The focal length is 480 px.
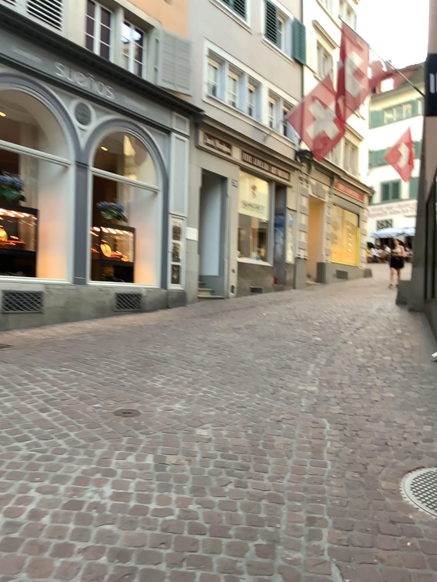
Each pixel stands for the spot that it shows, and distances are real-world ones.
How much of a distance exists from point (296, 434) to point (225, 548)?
4.40ft

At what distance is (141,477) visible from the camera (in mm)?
2500

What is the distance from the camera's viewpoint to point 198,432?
10.4ft

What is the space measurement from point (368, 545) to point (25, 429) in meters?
2.05

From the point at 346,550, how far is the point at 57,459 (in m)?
1.54

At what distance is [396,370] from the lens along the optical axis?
4828 millimetres

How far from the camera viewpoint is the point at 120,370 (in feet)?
14.7

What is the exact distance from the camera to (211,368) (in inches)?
190

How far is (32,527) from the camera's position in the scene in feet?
6.61

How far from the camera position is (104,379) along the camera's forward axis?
4160mm

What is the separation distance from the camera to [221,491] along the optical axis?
8.00ft

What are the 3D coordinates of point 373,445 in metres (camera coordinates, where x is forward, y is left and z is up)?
(3.08, -0.99, -1.02)

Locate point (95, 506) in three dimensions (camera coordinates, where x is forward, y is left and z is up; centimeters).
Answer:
(220, 55, -101)

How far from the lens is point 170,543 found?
200 centimetres

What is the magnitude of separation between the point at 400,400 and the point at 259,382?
122cm

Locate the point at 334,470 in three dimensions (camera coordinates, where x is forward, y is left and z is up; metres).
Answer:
(2.74, -0.66, -1.05)
